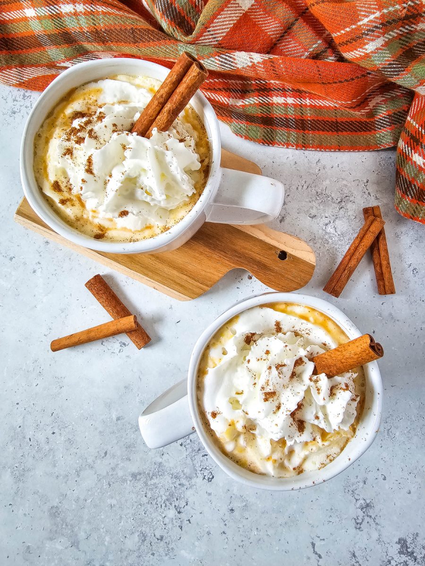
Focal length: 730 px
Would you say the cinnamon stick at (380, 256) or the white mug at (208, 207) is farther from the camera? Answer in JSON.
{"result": "cinnamon stick"}
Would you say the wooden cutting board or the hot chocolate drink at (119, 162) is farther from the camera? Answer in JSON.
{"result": "wooden cutting board"}
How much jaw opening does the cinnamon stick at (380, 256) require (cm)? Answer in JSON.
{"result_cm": 1.1}
